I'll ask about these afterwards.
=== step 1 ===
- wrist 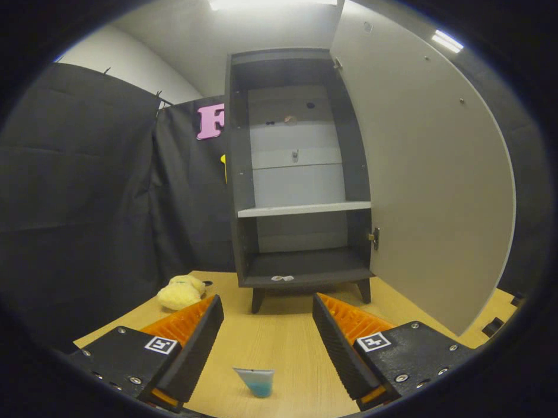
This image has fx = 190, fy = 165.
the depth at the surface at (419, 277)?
Maybe 24 centimeters.
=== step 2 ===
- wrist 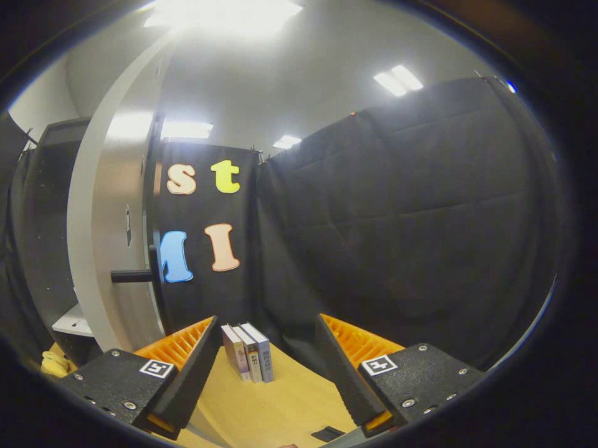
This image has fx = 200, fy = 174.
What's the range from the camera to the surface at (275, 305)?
Close to 102 centimeters.
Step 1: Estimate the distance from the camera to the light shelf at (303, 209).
Somewhere near 44 centimeters.
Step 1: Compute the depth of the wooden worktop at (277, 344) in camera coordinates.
Somewhere near 31 centimeters.
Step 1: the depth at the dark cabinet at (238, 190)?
Roughly 48 centimeters from the viewpoint.
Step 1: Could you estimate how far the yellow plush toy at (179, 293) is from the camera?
The yellow plush toy at (179, 293) sits about 42 centimeters away.
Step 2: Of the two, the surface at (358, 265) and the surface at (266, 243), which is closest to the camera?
The surface at (358, 265) is the nearer one.
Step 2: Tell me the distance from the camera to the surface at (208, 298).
93 centimeters, roughly.
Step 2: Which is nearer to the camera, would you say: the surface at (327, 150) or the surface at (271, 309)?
The surface at (327, 150), it seems.
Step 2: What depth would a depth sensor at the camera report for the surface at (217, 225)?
Maybe 104 centimeters.
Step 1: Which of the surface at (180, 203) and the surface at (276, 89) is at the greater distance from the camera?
The surface at (180, 203) lies farther out.
